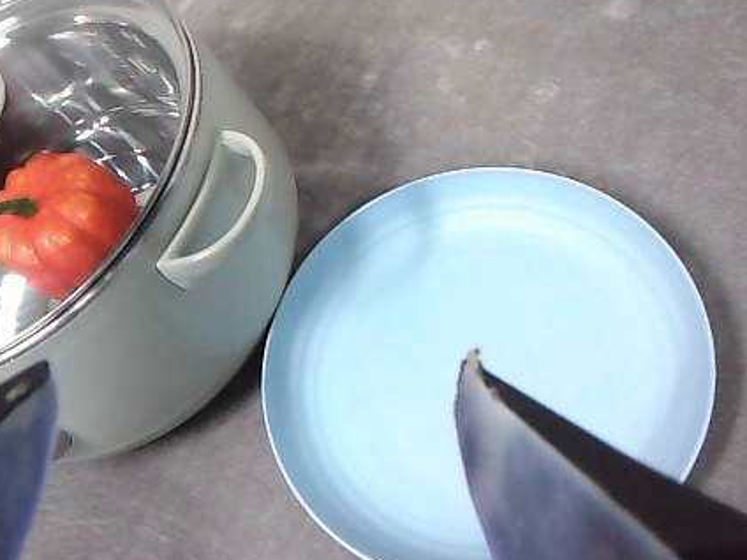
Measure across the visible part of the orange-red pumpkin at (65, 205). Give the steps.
True size ≈ 7.1 cm
Endpoints: (15, 272), (97, 164)
Size in pixels = √((97 - 15)² + (272 - 164)²) = 136 px
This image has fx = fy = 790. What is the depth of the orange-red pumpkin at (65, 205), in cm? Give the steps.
Depth = focal length · true size / size in pixels = 790 · 7.1 / 136 = 41.2 cm
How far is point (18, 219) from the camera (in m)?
0.42
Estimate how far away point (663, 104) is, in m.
0.40
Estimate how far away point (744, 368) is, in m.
0.33
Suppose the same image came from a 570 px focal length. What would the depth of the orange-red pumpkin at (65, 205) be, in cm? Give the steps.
Depth = focal length · true size / size in pixels = 570 · 7.1 / 136 = 29.8 cm
